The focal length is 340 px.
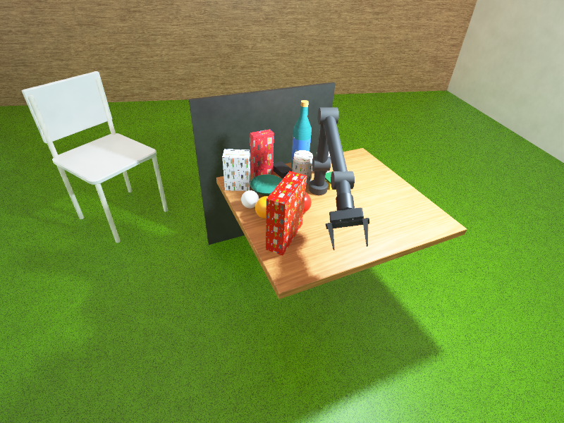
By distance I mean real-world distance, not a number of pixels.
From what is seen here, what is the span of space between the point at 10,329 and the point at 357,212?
1736mm

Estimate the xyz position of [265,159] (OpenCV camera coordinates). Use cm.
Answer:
(-6.9, -21.6, 143.3)

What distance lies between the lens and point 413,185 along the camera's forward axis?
8.963 ft

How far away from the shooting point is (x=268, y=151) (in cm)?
141.6

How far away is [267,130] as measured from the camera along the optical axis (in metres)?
1.388

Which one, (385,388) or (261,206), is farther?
(385,388)

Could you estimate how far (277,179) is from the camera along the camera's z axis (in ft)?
4.657

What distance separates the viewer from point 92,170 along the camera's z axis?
189.8 cm

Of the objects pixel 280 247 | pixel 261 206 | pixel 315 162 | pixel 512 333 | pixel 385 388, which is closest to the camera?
pixel 280 247

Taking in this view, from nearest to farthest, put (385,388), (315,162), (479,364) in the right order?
(315,162) < (385,388) < (479,364)

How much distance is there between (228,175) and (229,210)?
0.711 m

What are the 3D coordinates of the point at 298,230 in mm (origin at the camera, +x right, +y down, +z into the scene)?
(58, 66, 1210)

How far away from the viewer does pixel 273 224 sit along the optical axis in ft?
3.445

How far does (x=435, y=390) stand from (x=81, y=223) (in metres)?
2.217

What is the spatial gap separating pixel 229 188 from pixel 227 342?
2.469 feet

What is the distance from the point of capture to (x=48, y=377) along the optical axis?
4.808 ft

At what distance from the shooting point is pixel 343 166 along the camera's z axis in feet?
3.548

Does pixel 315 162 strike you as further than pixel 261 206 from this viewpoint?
Yes

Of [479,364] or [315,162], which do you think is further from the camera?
[479,364]

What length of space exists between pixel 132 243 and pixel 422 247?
5.513 ft

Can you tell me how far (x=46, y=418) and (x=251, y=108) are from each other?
1.574 metres

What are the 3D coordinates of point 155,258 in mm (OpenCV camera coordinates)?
(-745, 276, 2022)

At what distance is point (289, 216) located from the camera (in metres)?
1.052
